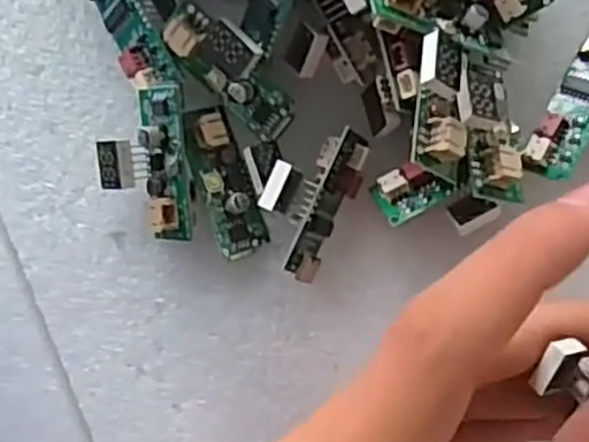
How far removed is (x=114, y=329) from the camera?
197 millimetres

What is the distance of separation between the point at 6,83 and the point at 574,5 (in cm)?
14.9

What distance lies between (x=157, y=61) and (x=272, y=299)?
6.7 centimetres

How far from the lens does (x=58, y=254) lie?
0.199 m

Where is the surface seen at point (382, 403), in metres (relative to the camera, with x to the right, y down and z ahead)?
(0.015, 0.031, 0.126)

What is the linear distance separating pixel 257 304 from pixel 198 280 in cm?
1.6

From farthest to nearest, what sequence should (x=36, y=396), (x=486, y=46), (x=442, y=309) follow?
(x=36, y=396), (x=486, y=46), (x=442, y=309)

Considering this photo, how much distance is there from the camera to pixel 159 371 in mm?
196

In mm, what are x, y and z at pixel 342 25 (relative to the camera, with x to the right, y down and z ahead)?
(11, -46, 179)

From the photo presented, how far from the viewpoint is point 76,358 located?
7.80 inches

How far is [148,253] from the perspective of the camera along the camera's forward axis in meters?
0.197

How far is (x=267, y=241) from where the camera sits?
0.196 meters

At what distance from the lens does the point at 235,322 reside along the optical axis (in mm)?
196

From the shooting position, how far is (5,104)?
202 mm

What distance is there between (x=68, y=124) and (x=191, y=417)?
82 millimetres

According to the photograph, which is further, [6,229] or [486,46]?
[6,229]

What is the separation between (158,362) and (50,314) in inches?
1.19

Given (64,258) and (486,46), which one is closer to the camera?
(486,46)

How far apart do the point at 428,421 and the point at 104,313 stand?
0.332 feet

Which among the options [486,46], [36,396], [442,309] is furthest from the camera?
[36,396]

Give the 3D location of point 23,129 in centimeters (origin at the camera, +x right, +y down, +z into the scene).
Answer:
(-7.0, -2.4, 20.1)

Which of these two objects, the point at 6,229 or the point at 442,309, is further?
the point at 6,229

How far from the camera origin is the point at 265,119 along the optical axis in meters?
0.188
